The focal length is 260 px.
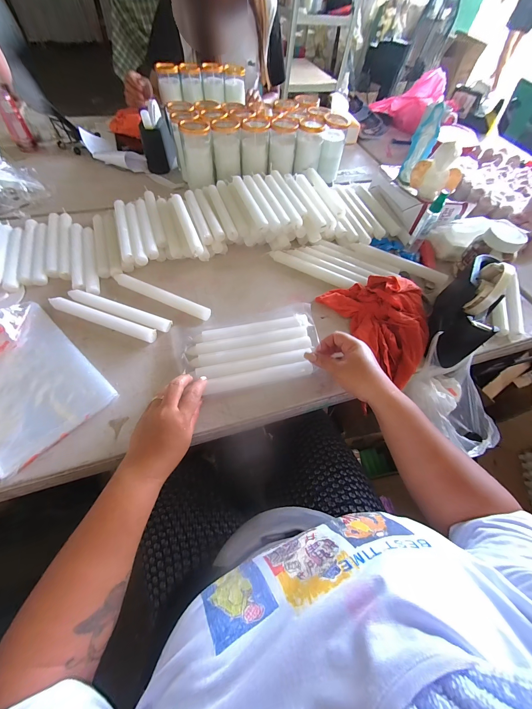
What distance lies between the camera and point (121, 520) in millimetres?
280

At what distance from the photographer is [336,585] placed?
19.4 cm

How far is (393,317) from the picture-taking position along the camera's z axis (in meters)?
0.47

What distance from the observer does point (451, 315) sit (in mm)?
453

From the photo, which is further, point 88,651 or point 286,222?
point 286,222

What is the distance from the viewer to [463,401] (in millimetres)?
481

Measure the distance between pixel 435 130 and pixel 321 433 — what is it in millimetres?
752

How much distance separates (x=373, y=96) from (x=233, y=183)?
168.0 centimetres

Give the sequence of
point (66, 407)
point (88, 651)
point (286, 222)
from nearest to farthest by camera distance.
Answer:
point (88, 651), point (66, 407), point (286, 222)

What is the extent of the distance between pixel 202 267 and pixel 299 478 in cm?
46.9

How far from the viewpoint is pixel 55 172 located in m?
0.72

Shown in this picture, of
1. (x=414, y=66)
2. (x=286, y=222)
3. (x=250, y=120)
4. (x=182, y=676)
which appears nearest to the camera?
(x=182, y=676)

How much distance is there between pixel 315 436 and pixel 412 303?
322 mm

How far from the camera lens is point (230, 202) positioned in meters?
0.57

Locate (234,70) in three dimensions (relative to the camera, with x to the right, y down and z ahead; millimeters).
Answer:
(-109, -973, 889)

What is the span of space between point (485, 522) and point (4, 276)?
0.81m

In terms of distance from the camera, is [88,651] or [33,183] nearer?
[88,651]

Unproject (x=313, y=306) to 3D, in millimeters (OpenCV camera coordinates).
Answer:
(91, -91, 495)

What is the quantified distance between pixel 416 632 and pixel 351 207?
71.2 cm

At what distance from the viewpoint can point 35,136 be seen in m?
0.81

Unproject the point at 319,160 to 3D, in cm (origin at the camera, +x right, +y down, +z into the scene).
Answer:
(14.2, -52.2, 69.7)

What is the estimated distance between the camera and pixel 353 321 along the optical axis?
0.47m

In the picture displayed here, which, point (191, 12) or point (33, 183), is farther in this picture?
point (191, 12)
